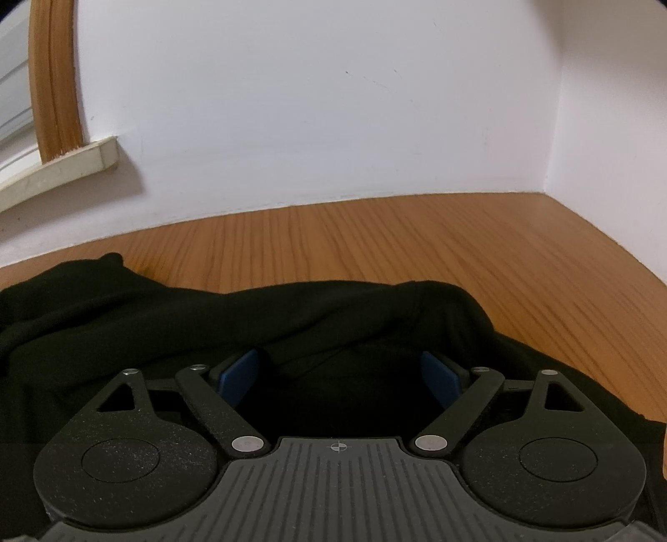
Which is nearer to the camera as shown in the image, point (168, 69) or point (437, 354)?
point (437, 354)

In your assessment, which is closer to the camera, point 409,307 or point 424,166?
point 409,307

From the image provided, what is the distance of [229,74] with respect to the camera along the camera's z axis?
0.283 metres

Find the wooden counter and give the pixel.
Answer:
(417, 246)

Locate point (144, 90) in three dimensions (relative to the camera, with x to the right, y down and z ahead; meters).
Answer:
(-0.223, -0.221, 0.253)

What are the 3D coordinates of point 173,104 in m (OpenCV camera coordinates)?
(-0.194, -0.208, 0.280)

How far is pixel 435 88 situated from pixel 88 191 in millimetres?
476

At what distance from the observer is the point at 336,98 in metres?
0.331

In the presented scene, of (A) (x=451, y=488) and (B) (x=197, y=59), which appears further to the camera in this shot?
(B) (x=197, y=59)

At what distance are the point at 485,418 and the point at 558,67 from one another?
62.2 cm

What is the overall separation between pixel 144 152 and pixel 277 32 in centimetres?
20.8

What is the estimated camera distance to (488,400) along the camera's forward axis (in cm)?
7.3

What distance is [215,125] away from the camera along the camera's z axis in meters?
0.314

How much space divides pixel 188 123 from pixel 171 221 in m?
0.125

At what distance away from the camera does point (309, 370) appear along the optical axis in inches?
5.67

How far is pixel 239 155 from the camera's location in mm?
345

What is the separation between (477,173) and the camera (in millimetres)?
443

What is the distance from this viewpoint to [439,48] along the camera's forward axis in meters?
0.312
